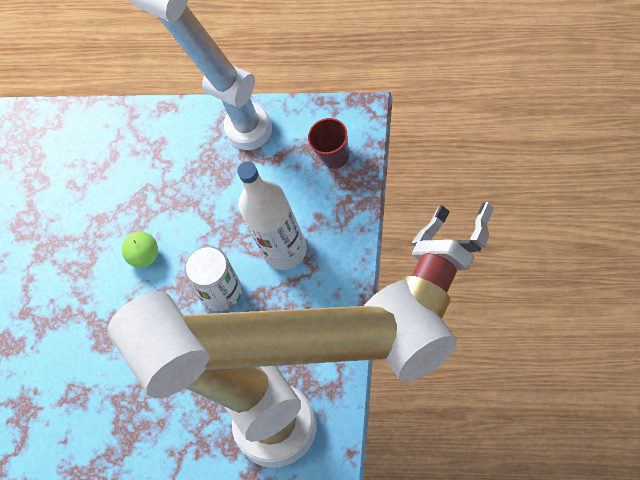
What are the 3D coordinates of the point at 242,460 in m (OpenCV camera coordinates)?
(-0.124, 0.354, 3.228)

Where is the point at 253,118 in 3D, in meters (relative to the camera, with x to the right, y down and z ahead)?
(-0.113, -0.206, 3.411)

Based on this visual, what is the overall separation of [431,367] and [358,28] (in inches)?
62.93

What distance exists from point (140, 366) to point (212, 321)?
12.3 centimetres

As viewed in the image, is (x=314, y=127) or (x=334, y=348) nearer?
(x=334, y=348)

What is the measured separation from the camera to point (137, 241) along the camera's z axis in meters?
3.36

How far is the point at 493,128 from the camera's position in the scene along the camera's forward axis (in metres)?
4.24

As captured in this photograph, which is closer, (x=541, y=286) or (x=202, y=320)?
(x=202, y=320)

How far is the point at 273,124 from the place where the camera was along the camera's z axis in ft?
11.39

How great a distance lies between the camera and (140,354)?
2.74 metres

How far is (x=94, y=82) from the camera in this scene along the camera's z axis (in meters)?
4.46

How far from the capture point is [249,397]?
117.98 inches

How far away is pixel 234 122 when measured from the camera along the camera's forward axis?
3.40 meters

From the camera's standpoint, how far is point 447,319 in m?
4.08

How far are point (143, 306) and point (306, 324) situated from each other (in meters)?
0.24

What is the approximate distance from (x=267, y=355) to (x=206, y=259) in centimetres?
48.0

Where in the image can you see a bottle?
[270,219]

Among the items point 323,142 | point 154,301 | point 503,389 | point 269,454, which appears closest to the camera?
point 154,301

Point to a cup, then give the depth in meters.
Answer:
[330, 142], 3.423 meters
